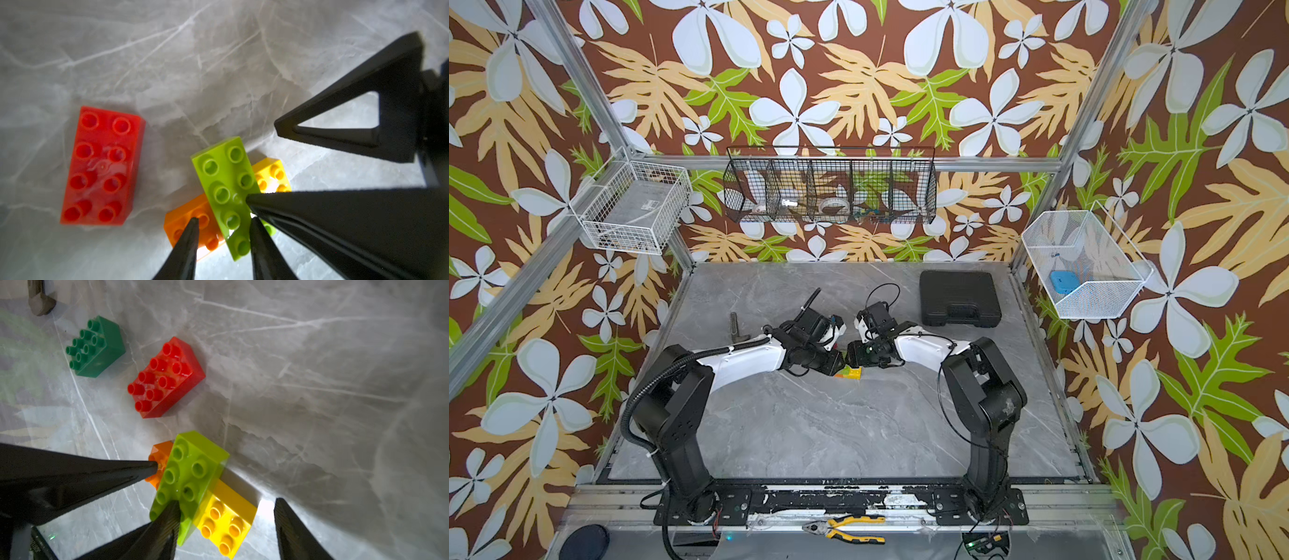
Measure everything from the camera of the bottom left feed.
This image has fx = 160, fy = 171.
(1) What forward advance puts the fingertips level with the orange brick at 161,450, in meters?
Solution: Something like 0.043 meters.
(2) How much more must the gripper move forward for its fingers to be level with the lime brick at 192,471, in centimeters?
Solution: The lime brick at 192,471: 0.7 centimeters.
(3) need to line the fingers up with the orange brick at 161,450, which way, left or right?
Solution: Left, as far as I can tell.
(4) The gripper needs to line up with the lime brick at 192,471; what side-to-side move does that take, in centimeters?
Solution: 1.9 centimeters to the left or so.
